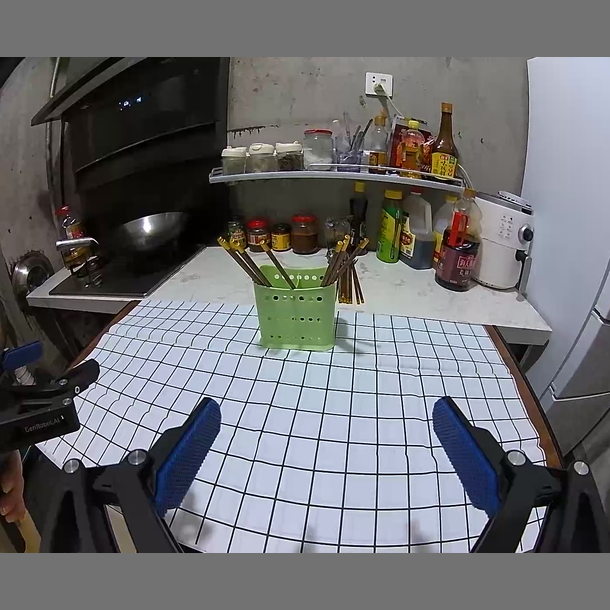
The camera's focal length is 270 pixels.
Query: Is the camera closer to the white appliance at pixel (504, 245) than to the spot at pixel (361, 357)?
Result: no
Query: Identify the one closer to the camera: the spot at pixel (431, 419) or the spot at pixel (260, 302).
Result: the spot at pixel (431, 419)
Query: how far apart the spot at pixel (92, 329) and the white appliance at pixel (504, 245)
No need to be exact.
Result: 161 cm
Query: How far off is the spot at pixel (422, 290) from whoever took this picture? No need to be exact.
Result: 69 cm
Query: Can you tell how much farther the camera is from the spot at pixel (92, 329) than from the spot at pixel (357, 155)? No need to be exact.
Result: 24 cm
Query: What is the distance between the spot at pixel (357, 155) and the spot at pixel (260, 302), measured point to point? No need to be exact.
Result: 56 cm
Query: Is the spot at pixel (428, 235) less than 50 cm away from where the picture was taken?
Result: no
